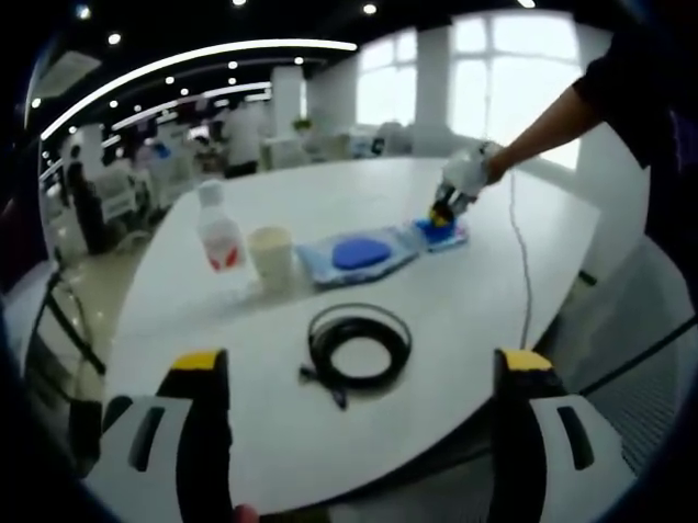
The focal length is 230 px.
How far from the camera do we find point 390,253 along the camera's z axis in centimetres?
41.0

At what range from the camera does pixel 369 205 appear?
63.5 cm

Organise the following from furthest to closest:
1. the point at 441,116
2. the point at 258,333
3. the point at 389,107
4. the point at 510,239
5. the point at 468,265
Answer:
1. the point at 389,107
2. the point at 441,116
3. the point at 510,239
4. the point at 468,265
5. the point at 258,333

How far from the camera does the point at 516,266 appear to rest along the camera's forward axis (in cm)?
38.3

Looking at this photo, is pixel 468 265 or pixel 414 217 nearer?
pixel 468 265

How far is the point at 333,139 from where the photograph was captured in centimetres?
297.8

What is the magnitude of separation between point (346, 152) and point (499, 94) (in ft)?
7.134

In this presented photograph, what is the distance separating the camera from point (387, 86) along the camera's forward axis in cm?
311.0

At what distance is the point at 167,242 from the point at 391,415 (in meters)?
0.628

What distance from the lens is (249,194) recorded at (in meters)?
0.758

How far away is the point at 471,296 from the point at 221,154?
9.625 feet

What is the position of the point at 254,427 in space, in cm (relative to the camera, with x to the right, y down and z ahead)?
(-9.4, 16.2, 17.1)

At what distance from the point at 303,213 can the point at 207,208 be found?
0.356 m

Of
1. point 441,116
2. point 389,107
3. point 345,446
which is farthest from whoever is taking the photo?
point 389,107

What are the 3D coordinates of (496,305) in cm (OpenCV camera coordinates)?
(22.6, 6.9, 30.4)

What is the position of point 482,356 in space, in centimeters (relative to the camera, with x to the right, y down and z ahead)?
(16.0, 11.7, 23.3)

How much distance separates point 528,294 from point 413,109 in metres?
3.565

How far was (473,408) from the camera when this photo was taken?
180 mm

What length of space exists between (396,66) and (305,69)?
10.981 ft

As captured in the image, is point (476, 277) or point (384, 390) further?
point (476, 277)

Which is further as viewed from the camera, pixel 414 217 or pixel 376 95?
pixel 376 95

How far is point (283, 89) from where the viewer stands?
165.67 inches

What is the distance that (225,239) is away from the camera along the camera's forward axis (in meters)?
0.267
